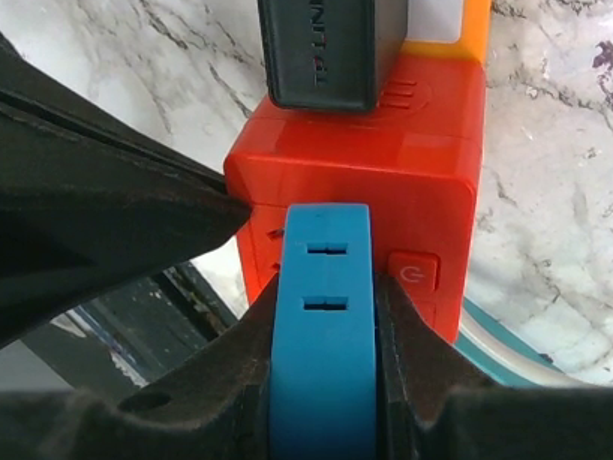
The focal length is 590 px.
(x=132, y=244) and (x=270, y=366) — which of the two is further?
(x=132, y=244)

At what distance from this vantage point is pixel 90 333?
0.36 metres

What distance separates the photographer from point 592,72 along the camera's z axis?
188 millimetres

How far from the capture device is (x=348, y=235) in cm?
11.7

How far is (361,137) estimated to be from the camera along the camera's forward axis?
13.4 cm

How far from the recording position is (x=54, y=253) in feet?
0.38

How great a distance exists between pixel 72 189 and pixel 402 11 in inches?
3.91

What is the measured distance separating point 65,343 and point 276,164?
292mm

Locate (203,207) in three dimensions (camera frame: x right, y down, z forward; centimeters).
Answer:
(-2.2, -0.5, 12.7)

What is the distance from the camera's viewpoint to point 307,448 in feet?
0.30

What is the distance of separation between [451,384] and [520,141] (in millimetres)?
154

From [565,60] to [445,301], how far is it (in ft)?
0.33

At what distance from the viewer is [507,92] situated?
20.1cm

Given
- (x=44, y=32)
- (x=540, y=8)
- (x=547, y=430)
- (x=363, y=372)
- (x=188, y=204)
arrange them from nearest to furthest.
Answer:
1. (x=547, y=430)
2. (x=363, y=372)
3. (x=188, y=204)
4. (x=540, y=8)
5. (x=44, y=32)

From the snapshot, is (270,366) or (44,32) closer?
(270,366)

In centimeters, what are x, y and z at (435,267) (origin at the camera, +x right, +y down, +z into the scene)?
(3.1, 0.9, 13.8)

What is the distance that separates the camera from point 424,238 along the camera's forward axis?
5.28 inches

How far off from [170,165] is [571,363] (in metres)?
0.23

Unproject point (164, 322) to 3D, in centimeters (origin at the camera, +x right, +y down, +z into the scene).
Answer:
(-7.9, 5.2, 34.1)

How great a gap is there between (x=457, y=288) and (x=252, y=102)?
0.13 metres

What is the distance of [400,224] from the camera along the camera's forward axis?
0.435ft

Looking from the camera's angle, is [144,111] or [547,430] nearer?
[547,430]

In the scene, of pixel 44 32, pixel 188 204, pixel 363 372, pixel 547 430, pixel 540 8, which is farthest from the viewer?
pixel 44 32
